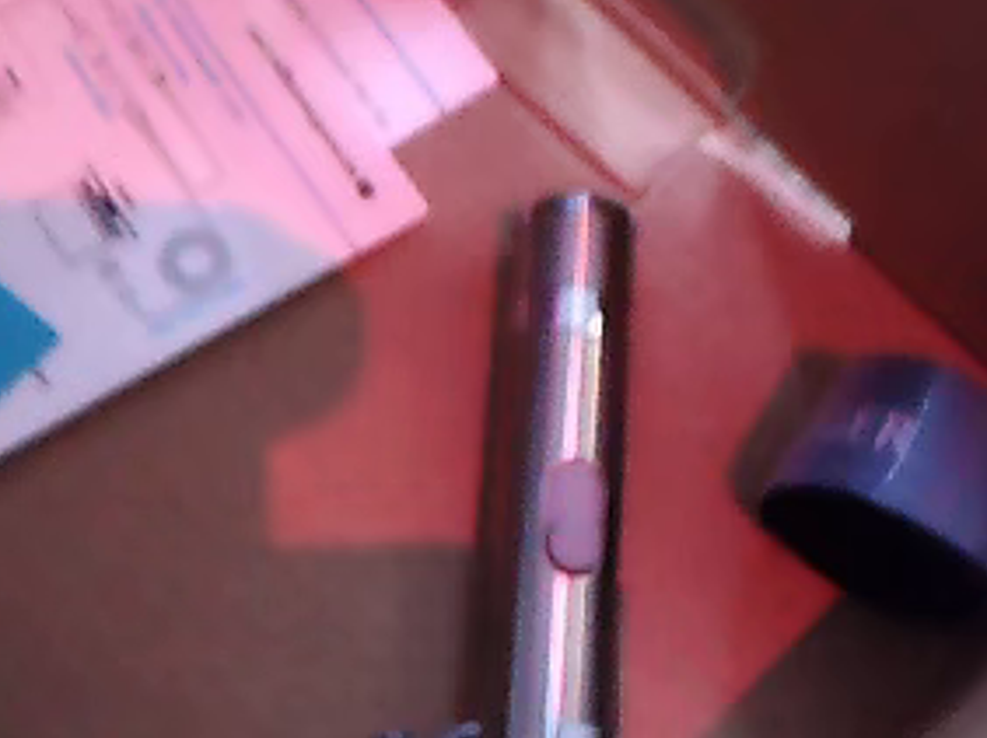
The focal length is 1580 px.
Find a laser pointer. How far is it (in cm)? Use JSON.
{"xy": [554, 508], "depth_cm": 19.7}
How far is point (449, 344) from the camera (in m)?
0.220
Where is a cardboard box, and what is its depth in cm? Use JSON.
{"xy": [904, 43], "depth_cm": 19.4}
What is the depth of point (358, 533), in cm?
21.1
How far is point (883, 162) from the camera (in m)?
0.212
